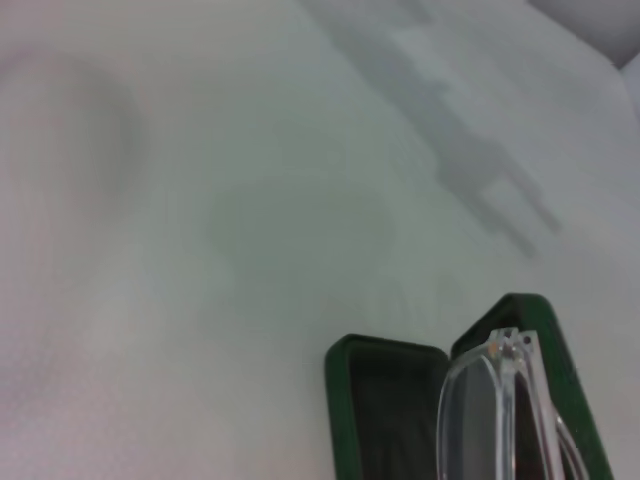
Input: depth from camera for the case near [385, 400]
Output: Looks like 0.270 m.
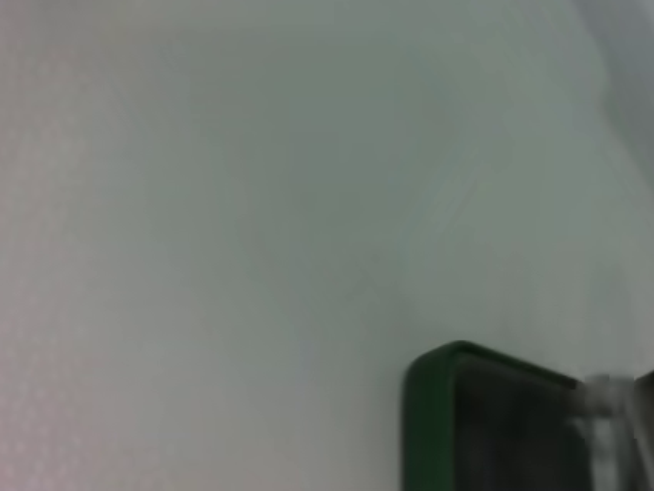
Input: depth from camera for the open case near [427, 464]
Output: Looks like 0.211 m.
